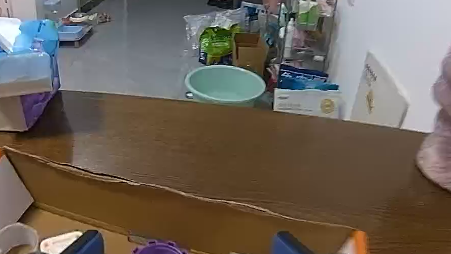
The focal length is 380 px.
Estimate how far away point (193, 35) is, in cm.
255.8
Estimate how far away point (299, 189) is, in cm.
41.0
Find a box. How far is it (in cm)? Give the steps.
Position in the image: (248, 46)
Endpoints: (233, 53), (267, 54)
Size in pixels = sqrt((267 - 233)^2 + (54 - 53)^2) = 34 px
Actual size: about 20.7 cm
Depth = focal length * actual size / size in pixels = 380 * 20.7 / 34 = 231.4 cm
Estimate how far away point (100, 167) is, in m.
0.427
